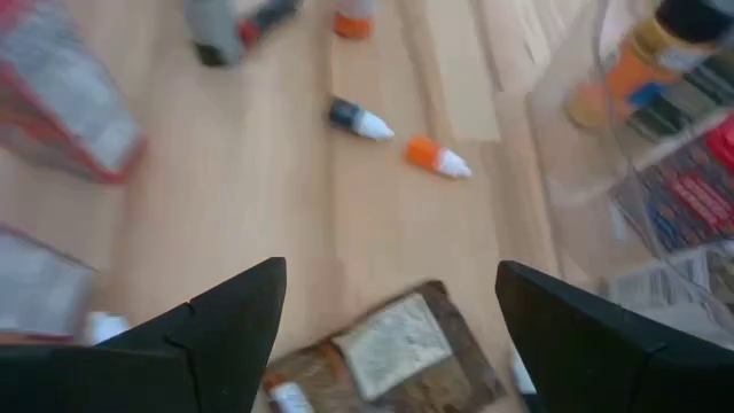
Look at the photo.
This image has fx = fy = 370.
Input: how far from the brown packet at pixel 396,344 are the gripper tips right now
Measure in cm. Roughly is fine. Leave out the unit.
Output: 13
